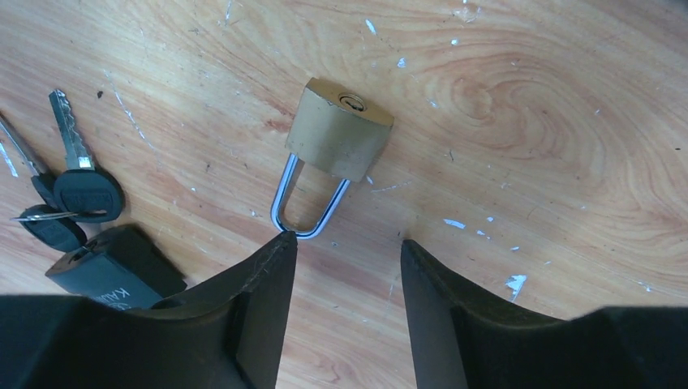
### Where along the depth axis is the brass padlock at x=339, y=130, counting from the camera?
approximately 0.110 metres

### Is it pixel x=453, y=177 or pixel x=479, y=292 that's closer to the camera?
pixel x=479, y=292

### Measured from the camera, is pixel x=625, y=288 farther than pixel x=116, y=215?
no

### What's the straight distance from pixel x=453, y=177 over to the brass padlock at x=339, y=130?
approximately 0.046 metres

